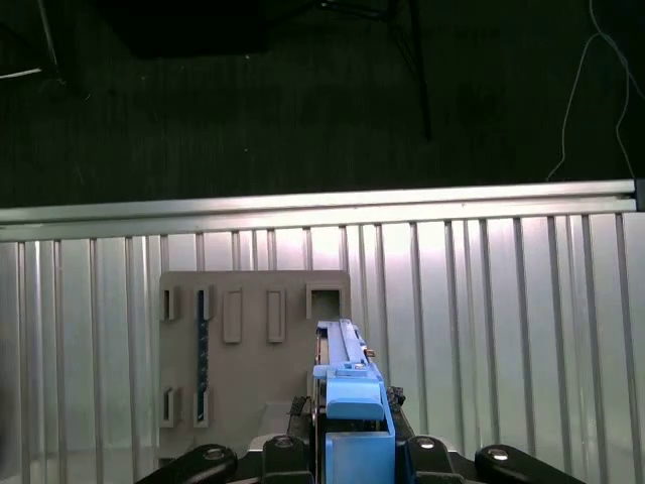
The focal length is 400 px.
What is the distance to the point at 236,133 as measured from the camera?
1.249 meters

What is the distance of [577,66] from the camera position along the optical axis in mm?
1297

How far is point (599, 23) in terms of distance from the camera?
1.309 m

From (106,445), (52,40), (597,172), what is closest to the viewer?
(106,445)

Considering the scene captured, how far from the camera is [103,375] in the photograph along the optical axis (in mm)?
432

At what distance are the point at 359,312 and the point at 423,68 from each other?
1.088 metres

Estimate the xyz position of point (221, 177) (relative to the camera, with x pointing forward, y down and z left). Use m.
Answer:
(1.243, -0.214, 0.317)

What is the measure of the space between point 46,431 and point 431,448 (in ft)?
1.584

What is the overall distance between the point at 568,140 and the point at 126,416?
4.677 ft

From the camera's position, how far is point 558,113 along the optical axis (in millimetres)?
1285

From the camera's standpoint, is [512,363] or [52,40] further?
[52,40]

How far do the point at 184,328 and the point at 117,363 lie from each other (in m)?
0.087

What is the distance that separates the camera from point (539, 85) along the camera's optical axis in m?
1.286

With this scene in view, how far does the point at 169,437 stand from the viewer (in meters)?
0.417

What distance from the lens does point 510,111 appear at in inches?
50.24

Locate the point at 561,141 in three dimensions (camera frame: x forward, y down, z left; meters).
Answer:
(1.281, -0.340, -0.776)

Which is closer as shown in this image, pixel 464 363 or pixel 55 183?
pixel 464 363

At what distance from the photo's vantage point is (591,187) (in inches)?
17.74

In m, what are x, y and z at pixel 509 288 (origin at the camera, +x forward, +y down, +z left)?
(0.447, 0.048, -0.210)

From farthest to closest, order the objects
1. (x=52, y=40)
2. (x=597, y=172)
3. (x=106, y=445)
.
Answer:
(x=597, y=172) > (x=52, y=40) > (x=106, y=445)

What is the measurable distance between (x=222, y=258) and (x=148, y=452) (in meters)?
0.225

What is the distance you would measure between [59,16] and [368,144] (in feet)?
3.470

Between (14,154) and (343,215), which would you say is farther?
(14,154)
